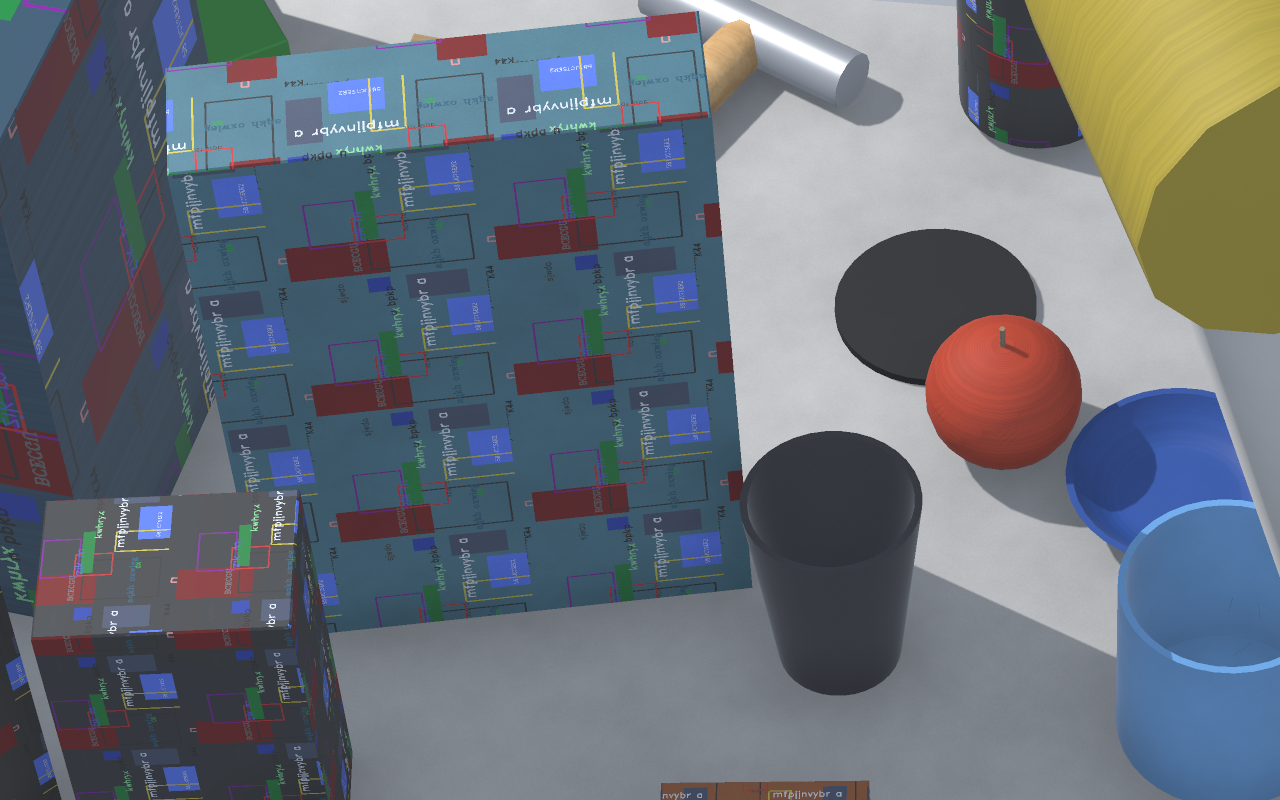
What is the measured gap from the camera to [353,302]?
1755mm

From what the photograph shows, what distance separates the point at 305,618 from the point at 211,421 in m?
0.27

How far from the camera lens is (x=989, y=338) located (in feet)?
6.26

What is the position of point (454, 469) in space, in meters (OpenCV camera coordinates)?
(-0.073, 0.028, 1.834)

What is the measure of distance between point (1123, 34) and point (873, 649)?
62.0 centimetres

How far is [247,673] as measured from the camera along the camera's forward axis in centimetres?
171.7

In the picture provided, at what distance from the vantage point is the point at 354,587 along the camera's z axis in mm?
1885

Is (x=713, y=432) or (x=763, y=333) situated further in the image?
(x=763, y=333)

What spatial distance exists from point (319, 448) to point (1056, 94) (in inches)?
15.73

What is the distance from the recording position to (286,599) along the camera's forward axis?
5.592 ft

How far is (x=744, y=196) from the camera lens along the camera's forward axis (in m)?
2.05

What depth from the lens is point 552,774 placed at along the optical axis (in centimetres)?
185.3

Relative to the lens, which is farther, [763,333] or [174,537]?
[763,333]

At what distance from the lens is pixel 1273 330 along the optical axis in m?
1.29

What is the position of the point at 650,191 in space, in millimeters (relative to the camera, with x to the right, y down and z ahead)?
(4, -77, 1721)

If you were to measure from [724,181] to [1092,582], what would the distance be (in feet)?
0.91

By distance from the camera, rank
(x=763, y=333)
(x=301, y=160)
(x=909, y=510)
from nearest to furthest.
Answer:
(x=301, y=160), (x=909, y=510), (x=763, y=333)
